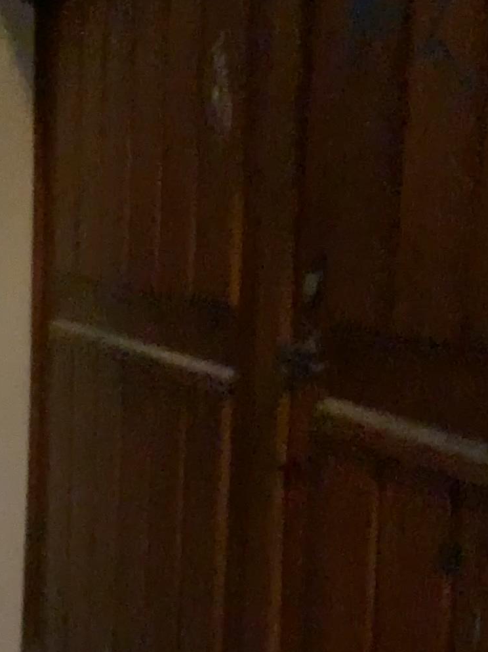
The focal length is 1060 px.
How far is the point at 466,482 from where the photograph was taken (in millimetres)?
1194

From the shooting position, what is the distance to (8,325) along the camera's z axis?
2.57 m

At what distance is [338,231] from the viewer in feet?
4.72

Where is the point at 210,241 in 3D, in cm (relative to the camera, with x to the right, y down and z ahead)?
(-6, -14, 179)

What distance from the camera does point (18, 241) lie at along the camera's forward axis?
2.57 m

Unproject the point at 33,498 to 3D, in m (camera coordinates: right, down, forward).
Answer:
(-0.54, 0.44, 2.69)

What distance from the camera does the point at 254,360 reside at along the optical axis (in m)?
1.61

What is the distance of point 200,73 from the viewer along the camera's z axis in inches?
71.1

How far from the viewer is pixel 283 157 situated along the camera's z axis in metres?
1.56

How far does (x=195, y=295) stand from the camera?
185 centimetres

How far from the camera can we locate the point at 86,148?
7.52 ft

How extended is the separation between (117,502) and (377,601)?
3.00ft

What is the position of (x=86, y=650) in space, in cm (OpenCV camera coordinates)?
(-35, 71, 232)

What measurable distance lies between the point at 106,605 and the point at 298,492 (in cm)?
88
